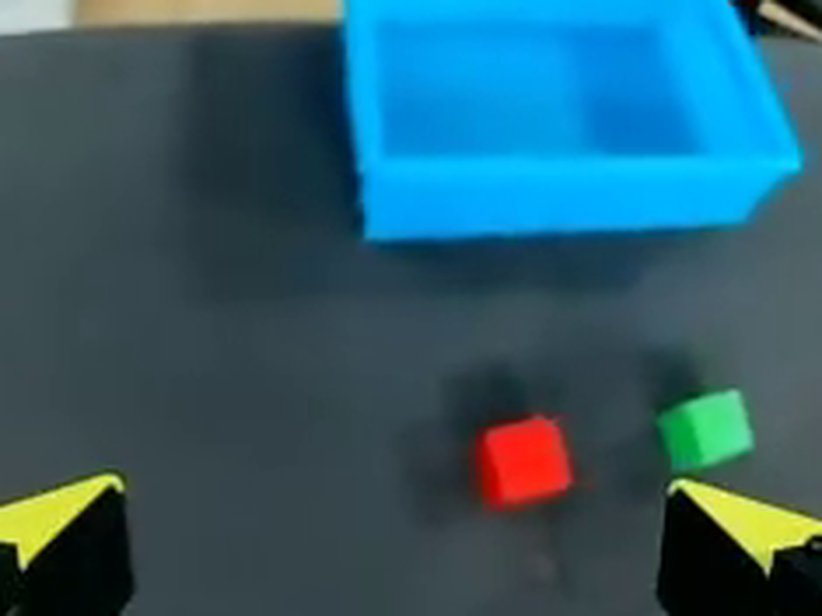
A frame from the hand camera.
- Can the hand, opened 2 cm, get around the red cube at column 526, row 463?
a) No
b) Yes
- a) No
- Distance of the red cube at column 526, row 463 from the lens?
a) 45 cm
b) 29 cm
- b) 29 cm
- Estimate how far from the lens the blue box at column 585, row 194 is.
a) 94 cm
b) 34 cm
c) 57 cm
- b) 34 cm
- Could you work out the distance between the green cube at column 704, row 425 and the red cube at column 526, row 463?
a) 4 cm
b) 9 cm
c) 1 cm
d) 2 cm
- b) 9 cm
